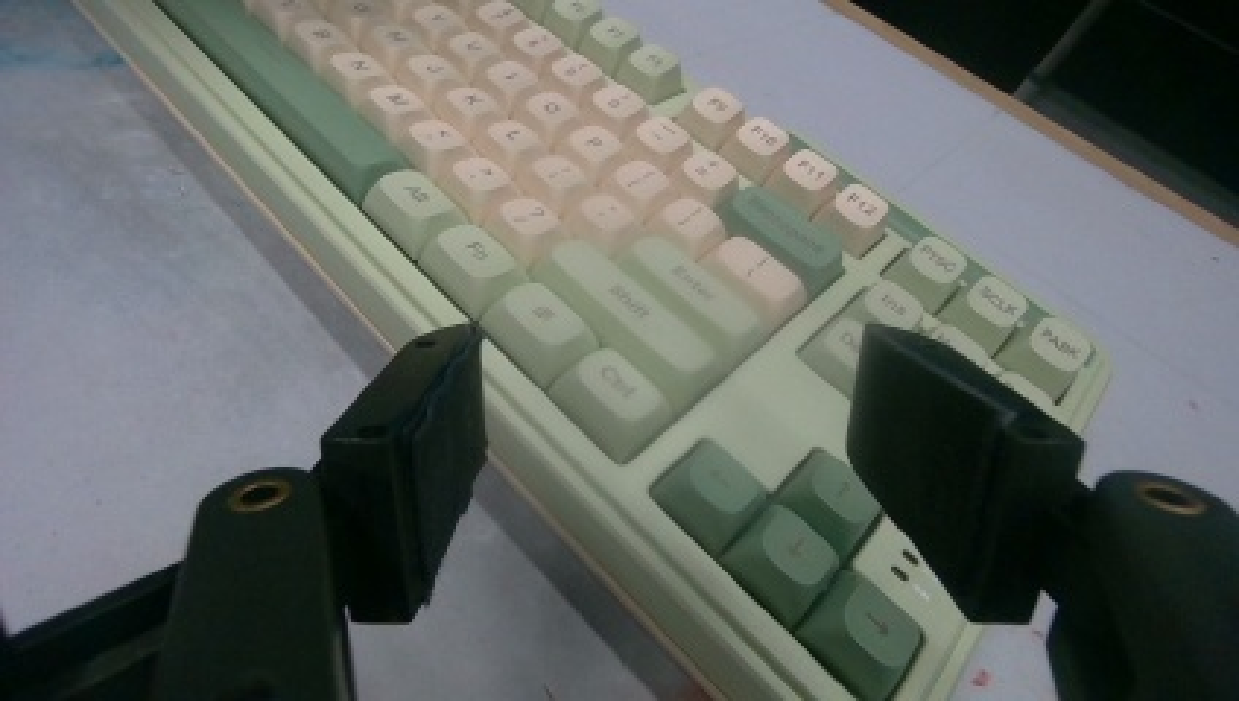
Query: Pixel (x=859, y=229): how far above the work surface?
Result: 0.036 meters
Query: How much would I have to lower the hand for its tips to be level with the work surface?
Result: 0.049 meters
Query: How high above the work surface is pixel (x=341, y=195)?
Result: 0.021 meters
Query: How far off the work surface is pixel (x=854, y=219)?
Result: 0.037 meters
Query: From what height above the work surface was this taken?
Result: 0.135 meters
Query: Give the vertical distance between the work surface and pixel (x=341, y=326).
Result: 0.000 meters
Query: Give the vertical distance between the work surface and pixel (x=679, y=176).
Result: 0.032 meters
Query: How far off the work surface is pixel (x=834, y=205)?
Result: 0.037 meters
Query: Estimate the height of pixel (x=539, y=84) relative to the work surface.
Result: 0.031 meters
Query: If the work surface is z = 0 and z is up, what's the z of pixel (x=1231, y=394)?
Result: 0.000 meters
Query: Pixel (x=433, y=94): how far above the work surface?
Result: 0.028 meters
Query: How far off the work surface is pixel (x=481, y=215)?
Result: 0.026 meters
